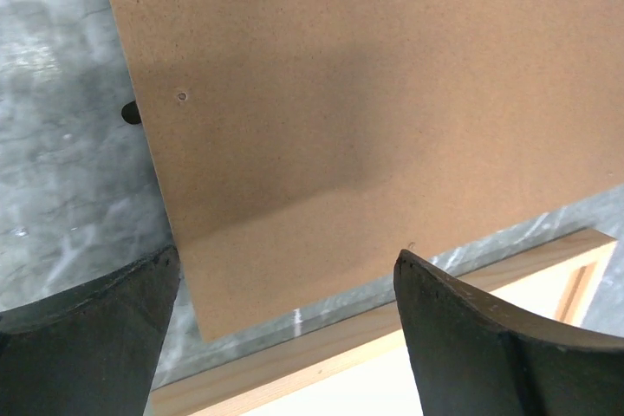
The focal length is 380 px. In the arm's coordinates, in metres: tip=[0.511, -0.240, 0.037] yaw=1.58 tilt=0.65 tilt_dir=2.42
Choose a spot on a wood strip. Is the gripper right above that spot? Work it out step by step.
Wood strip: at (242, 385)
Where the gripper would land: (270, 236)
Offset right in the image ≈ -0.019 m
Offset up in the image ≈ -0.073 m
Image right, in the arm's axes = (cos(yaw), sin(yaw)) = (cos(1.58), sin(1.58)) = (-0.009, 1.000)
Image up, in the arm's axes = (-sin(yaw), cos(yaw)) = (-1.000, -0.009)
Move = offset right × image right + offset up × image up = -0.019 × (-0.009, 1.000) + (-0.073) × (-1.000, -0.009) = (0.073, -0.018) m
Goal = tip + move = (0.511, -0.240) + (0.073, -0.018) = (0.584, -0.258) m
Length of the move = √(0.073² + (-0.018)²) = 0.075 m
Lined up (within 0.02 m)? 0.075 ≥ 0.02, so no
